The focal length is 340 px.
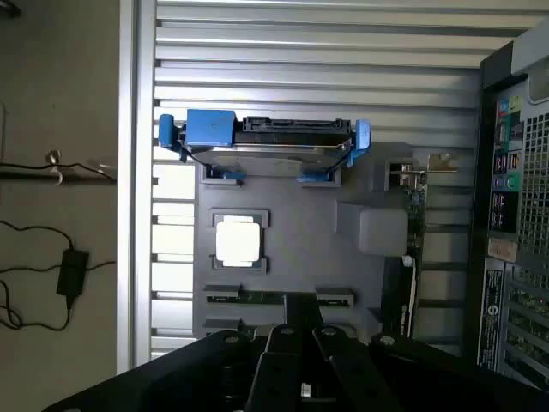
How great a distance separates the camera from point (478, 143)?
323mm

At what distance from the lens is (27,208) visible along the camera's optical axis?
1.20 m

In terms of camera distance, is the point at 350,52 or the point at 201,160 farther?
the point at 350,52

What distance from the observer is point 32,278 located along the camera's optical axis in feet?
3.97

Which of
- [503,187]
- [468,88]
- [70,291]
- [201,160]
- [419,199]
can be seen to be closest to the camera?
[201,160]

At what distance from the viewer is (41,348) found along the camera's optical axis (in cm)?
122.4

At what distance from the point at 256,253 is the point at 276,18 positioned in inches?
9.36

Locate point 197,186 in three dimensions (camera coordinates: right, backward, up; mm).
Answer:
(-76, -340, 23)

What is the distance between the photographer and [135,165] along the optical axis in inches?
13.87

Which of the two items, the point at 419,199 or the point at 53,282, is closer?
the point at 419,199

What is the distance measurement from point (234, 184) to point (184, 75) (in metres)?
0.13

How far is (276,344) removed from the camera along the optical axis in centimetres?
10.0

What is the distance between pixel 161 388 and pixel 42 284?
4.617 ft

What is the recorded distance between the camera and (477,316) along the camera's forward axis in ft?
1.08

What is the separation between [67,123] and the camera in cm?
118.9

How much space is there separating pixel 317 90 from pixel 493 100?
166 mm

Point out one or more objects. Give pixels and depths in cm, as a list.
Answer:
- square processor (238, 241): 32.6 cm
- ram (250, 297): 33.5 cm
- upright green expansion card (414, 248): 26.7 cm
- grey holder tray (300, 223): 33.7 cm
- blue carrier (267, 142): 18.9 cm

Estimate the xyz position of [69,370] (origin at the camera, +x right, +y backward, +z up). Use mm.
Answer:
(-750, -1224, -588)
